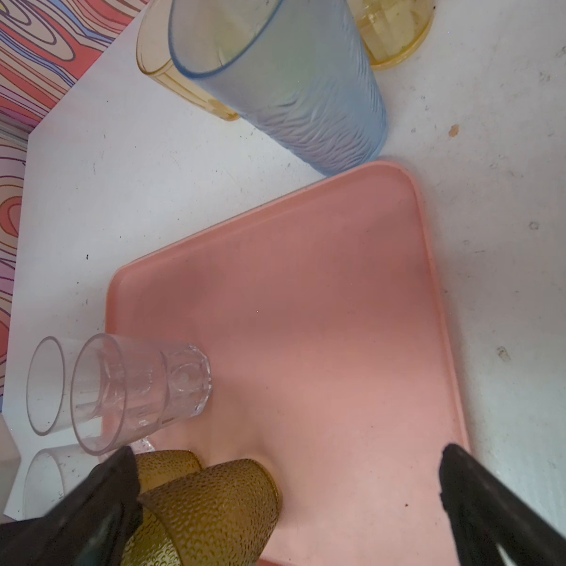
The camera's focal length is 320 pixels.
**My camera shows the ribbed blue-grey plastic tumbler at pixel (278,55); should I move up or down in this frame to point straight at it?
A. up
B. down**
A

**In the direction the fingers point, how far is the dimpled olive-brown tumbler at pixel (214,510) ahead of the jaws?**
5 centimeters

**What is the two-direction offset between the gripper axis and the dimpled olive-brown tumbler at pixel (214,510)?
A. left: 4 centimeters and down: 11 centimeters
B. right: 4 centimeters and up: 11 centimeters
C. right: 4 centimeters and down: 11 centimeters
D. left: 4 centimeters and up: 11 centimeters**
A

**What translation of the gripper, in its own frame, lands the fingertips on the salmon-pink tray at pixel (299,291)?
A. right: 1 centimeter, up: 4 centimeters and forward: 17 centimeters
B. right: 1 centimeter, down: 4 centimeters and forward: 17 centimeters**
B

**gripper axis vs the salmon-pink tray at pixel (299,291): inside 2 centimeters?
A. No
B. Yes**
A

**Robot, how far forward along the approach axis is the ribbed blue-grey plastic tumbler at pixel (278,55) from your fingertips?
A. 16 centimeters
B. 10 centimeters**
B

